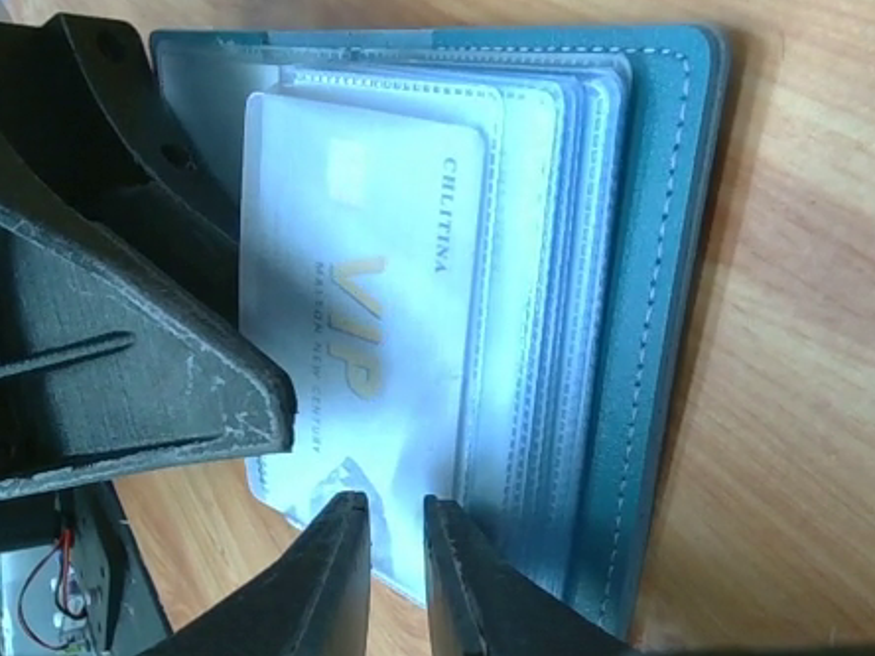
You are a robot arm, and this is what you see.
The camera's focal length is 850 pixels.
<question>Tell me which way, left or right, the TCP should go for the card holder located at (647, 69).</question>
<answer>right</answer>
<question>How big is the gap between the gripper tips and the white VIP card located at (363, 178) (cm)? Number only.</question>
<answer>6</answer>
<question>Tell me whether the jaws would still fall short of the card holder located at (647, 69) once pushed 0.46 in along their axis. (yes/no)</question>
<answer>Yes</answer>
